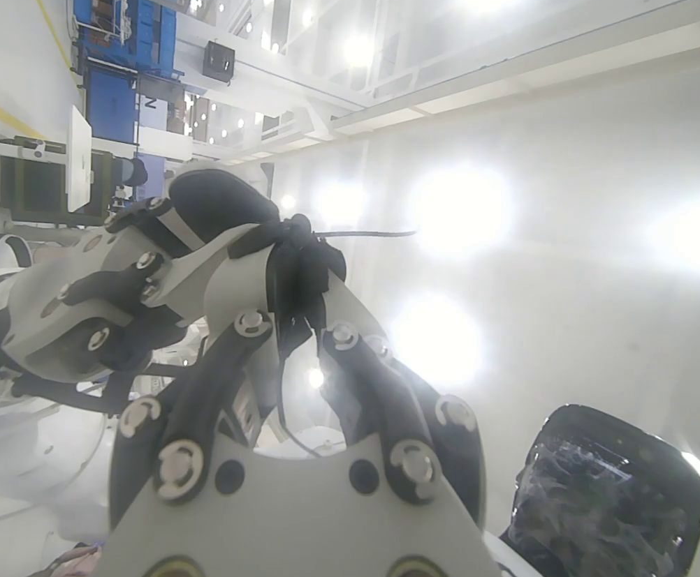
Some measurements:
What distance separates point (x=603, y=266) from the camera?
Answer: 3342 mm
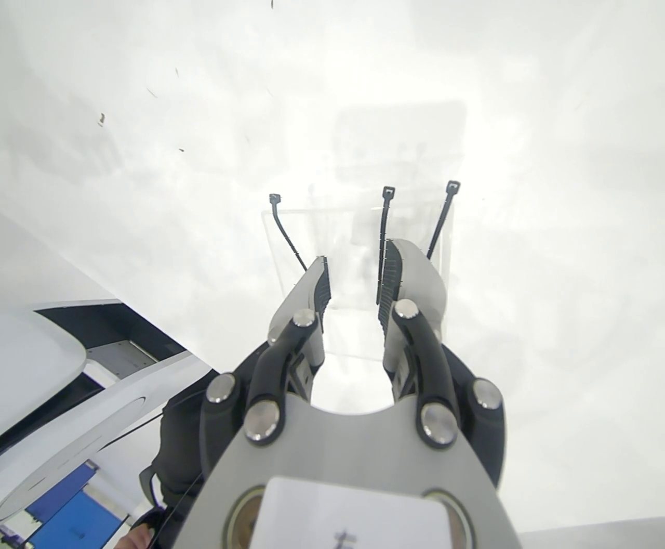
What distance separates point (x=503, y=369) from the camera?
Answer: 162 mm
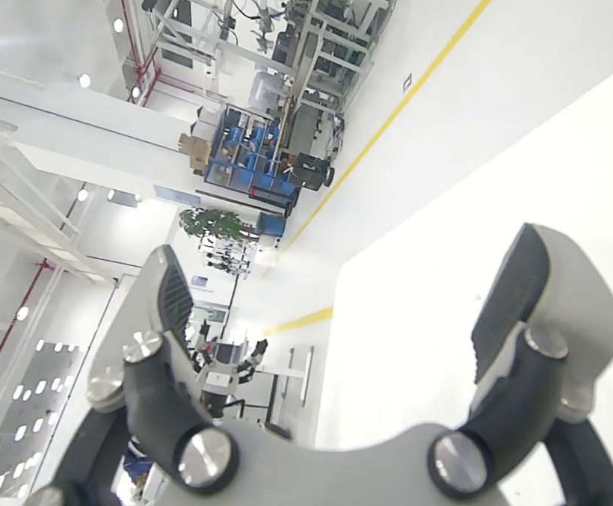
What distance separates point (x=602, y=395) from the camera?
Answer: 248 mm
